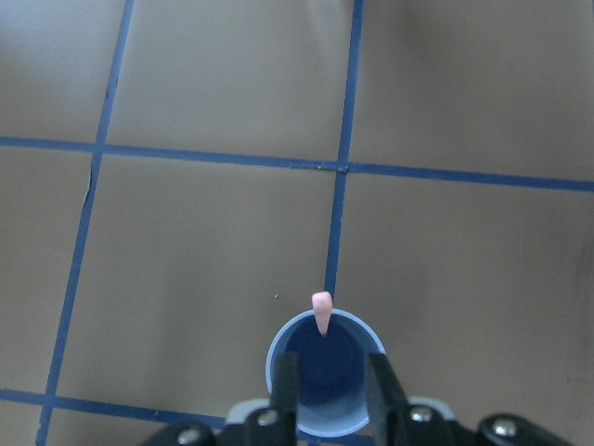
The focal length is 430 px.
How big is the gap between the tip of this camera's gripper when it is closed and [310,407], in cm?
17.7

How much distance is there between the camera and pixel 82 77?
44.8 centimetres

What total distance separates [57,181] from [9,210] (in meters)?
0.05

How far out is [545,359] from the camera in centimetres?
36.3

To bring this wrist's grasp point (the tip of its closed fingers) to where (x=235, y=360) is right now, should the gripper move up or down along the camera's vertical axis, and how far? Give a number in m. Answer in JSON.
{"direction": "down", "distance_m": 0.063}

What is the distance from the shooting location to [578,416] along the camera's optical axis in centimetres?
35.3

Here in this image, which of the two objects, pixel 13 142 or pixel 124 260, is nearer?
pixel 124 260

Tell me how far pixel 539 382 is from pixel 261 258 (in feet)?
0.85

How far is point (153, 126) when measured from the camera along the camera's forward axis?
0.43m

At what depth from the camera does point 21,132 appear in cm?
44.0

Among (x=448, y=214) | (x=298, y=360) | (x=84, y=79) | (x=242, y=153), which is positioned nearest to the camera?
(x=298, y=360)

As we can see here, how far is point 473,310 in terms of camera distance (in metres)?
0.38

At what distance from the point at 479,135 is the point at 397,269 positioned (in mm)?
150

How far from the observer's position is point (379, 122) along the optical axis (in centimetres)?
41.5

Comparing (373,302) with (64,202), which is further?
(64,202)

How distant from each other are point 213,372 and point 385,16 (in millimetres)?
382

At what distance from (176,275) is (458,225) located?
0.857 feet

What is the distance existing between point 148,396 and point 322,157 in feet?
0.88

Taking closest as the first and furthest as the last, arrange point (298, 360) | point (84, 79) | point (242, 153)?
point (298, 360), point (242, 153), point (84, 79)

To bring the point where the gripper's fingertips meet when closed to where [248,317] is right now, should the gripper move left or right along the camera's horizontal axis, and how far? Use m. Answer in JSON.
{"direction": "left", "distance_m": 0.057}

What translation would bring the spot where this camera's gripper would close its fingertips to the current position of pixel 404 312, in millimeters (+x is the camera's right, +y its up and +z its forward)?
(81, -21, 219)

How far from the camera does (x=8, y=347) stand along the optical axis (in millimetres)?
398

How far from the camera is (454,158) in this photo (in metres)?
0.40

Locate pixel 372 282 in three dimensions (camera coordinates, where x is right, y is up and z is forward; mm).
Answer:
(66, -53, 386)

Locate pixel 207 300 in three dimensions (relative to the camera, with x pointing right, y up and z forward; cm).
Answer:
(-8.3, -7.1, 39.3)

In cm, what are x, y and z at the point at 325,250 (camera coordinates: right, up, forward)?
(2.4, -2.5, 39.5)

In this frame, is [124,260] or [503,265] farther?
[124,260]
